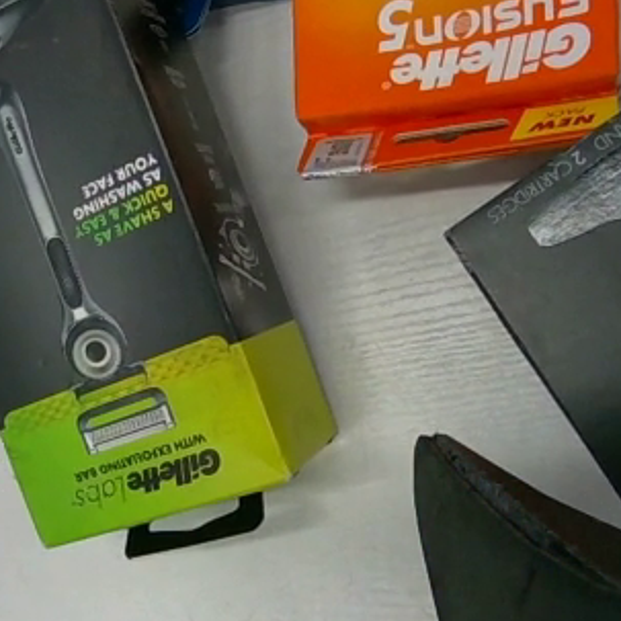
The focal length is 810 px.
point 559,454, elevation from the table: 0.0 centimetres
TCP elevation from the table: 14.2 centimetres
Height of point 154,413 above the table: 5.8 centimetres
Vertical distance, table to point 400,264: 0.0 centimetres
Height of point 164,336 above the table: 6.2 centimetres
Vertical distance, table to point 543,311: 5.4 centimetres
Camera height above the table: 27.6 centimetres
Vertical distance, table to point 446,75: 2.4 centimetres
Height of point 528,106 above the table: 2.0 centimetres
